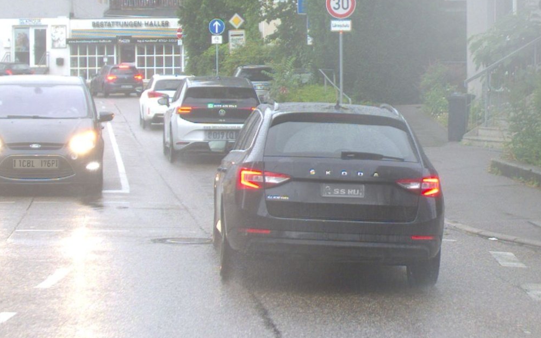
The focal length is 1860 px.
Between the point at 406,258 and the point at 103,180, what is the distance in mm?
11449

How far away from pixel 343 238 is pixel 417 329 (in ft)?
5.71

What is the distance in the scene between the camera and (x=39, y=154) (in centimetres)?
2480

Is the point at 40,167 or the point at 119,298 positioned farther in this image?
the point at 40,167

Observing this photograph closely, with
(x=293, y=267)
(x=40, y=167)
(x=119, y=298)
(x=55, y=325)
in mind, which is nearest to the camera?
(x=55, y=325)

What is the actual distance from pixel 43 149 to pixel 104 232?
5807mm

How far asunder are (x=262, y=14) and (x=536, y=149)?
125ft

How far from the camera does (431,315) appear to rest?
13774 millimetres

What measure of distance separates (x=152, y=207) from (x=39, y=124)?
3.49 m

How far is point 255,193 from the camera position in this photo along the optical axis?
14.0 meters

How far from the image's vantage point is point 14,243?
1771cm

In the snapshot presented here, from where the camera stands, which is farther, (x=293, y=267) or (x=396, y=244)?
(x=293, y=267)

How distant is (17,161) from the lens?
24.8 m

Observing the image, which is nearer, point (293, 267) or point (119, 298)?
point (119, 298)

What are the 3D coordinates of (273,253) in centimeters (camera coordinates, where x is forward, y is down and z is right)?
(1396, 63, 2)

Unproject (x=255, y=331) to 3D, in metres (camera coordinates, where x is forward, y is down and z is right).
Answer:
(12.06, 1.05, -0.10)

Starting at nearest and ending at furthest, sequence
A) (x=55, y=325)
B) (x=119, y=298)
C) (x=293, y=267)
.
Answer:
(x=55, y=325) → (x=119, y=298) → (x=293, y=267)

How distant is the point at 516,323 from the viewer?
43.2 ft

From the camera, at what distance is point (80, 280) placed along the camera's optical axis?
49.0 ft

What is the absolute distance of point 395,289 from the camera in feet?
46.2

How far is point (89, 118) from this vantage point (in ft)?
83.5

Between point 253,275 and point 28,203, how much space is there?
9.22 metres

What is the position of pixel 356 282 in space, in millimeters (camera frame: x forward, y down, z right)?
(14088, 852, 649)
